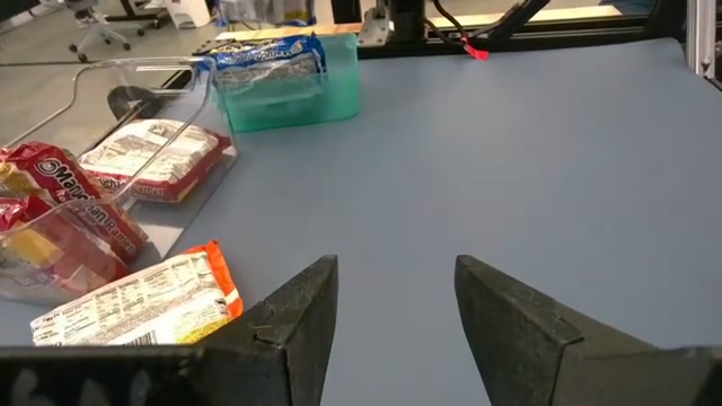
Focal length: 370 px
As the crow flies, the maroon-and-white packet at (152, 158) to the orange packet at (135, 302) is 114 millimetres.
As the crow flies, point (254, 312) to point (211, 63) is 406 millimetres.
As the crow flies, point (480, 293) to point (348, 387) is 174 millimetres.
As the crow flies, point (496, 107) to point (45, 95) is 3481 millimetres.
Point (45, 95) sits 2706 millimetres from the camera.
